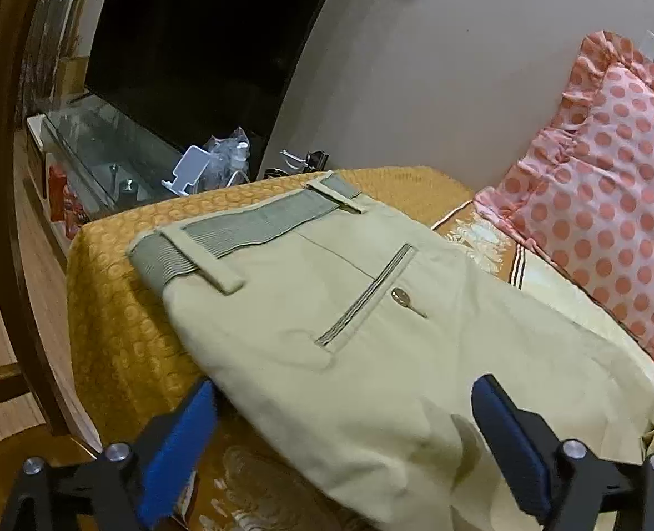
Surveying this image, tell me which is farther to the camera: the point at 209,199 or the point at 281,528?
the point at 209,199

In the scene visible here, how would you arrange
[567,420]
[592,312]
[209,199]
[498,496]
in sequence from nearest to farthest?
[498,496]
[567,420]
[209,199]
[592,312]

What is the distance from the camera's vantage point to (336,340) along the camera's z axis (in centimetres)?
13.7

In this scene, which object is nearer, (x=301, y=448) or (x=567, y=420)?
(x=301, y=448)

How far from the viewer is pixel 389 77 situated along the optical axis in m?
0.643

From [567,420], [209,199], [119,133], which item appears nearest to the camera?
[567,420]

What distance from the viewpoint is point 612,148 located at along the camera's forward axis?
369 mm

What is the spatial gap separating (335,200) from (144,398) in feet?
0.633

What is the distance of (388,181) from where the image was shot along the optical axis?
1.362 feet

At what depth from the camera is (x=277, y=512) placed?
0.107m

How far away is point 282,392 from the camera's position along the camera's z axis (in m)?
0.102

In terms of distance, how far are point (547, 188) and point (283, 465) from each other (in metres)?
0.520

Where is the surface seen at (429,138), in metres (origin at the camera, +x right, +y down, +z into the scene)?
(0.202, -0.260, 0.636)

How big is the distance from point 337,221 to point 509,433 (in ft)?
0.593

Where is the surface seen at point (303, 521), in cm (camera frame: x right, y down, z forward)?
(-1.1, 9.5, 10.1)

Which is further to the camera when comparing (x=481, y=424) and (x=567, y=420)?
(x=567, y=420)

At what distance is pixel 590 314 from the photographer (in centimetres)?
34.3

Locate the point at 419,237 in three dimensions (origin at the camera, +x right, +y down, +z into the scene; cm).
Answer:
(7.2, -2.3, 25.9)

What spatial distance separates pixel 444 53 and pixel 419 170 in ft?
0.935

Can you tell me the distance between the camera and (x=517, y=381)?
0.502 ft

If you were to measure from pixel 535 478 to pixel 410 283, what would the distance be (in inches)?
5.82

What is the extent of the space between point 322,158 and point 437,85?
0.309m

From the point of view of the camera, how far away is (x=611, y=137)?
36.8 centimetres
